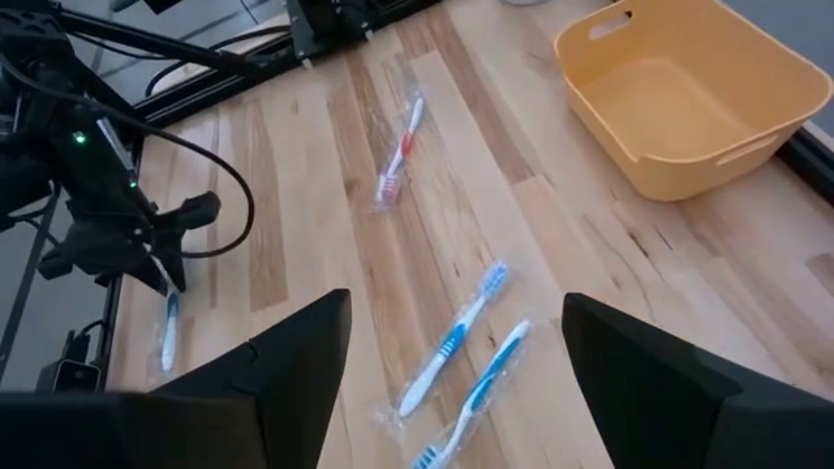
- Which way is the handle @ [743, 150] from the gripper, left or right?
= right
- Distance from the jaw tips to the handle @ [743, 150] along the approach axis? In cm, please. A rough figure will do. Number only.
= 23
